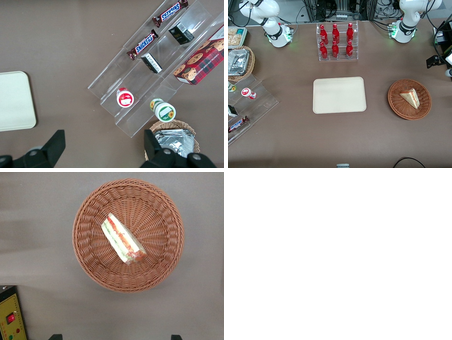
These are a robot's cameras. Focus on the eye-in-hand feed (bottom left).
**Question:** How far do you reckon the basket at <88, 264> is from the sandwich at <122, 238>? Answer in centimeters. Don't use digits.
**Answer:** fourteen centimetres

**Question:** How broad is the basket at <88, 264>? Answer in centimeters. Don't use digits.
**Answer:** twenty-nine centimetres

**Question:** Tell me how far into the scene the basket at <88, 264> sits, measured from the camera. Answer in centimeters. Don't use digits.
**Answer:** fifty-one centimetres

